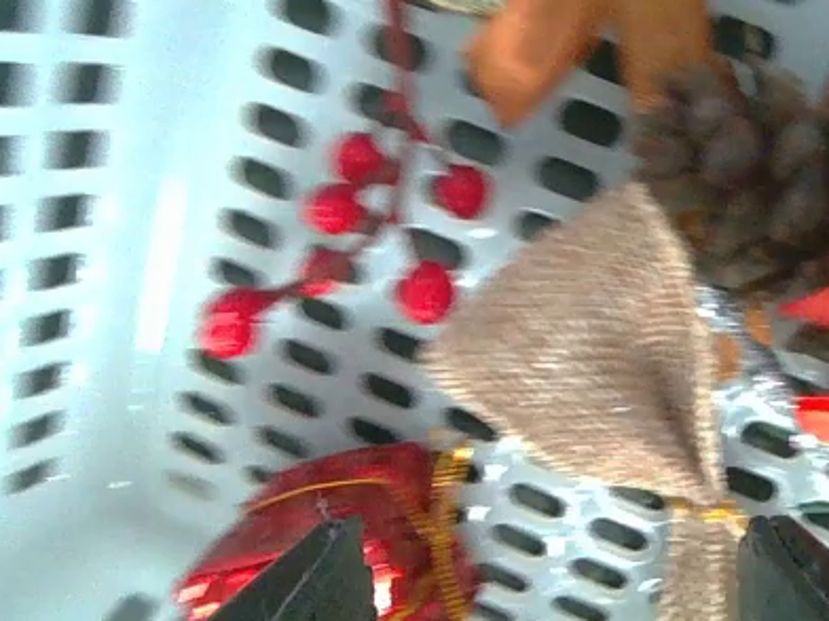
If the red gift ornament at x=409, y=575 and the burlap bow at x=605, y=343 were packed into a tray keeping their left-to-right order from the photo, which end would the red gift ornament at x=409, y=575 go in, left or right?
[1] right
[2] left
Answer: [2] left
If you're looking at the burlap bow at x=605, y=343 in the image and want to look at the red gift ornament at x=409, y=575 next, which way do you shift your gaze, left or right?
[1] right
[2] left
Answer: [2] left
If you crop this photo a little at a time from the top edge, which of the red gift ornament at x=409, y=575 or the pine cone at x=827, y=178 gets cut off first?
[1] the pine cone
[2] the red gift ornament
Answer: [1] the pine cone
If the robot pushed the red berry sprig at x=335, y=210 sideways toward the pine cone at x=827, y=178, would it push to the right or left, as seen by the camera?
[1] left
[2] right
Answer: [2] right
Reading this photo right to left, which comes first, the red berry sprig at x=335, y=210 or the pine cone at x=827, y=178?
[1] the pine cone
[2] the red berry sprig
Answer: [1] the pine cone
